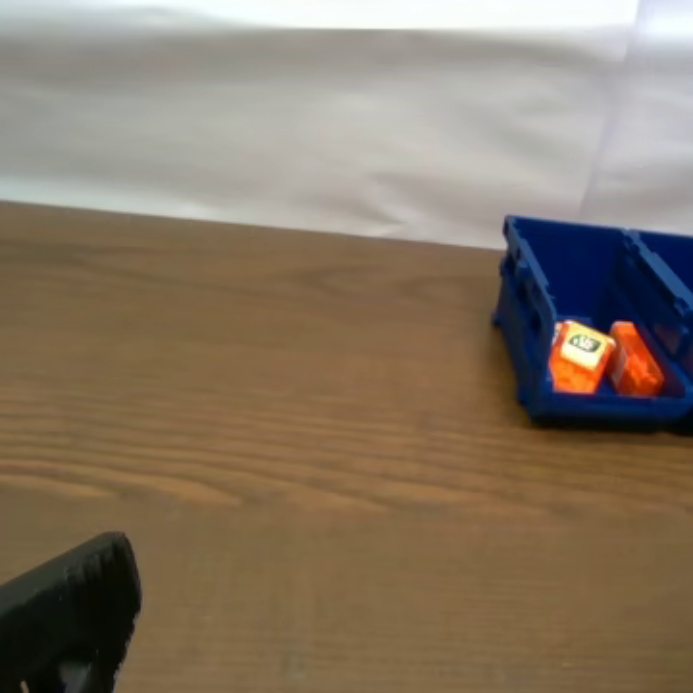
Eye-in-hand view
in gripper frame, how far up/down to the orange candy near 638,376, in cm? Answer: Shift 11.8 centimetres down.
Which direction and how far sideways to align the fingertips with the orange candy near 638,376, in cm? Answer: That's 11.6 centimetres to the right.
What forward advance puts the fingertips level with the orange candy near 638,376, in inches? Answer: I'd say 11.1 inches.
